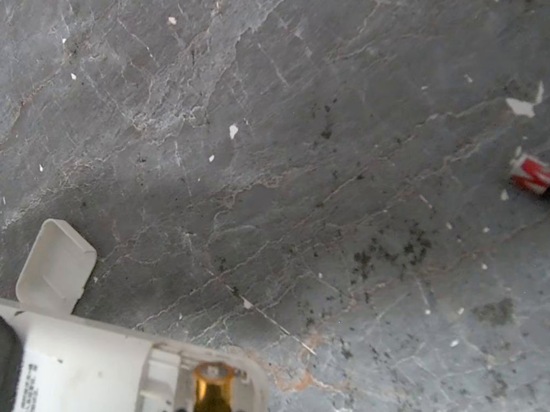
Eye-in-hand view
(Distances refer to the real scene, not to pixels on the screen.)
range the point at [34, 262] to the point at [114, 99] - 10.5 centimetres
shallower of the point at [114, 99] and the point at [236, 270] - The point at [236, 270]
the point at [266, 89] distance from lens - 17.6 centimetres
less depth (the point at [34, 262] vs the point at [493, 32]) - The point at [493, 32]
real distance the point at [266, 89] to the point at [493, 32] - 8.8 centimetres
